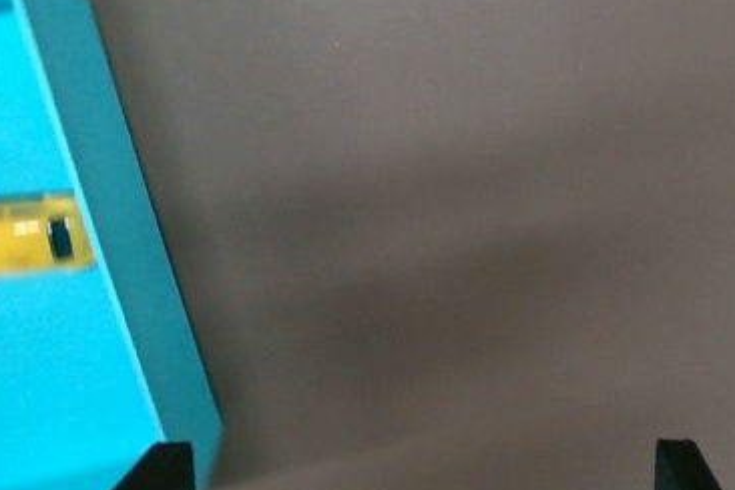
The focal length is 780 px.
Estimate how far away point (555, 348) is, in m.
0.502
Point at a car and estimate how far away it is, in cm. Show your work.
Position in the image: (5, 239)
Edges: (5, 200), (13, 274)
Span in pixels = √((13 − 5)² + (274 − 200)²) = 74 px
Actual span ≈ 4.3 cm
Distance from the camera = focal length × actual span / span in pixels = 780 × 4.3 / 74 = 45.3 cm
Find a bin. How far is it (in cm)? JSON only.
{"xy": [129, 231], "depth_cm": 42.0}
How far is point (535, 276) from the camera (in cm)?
49.3
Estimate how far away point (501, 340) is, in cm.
50.0
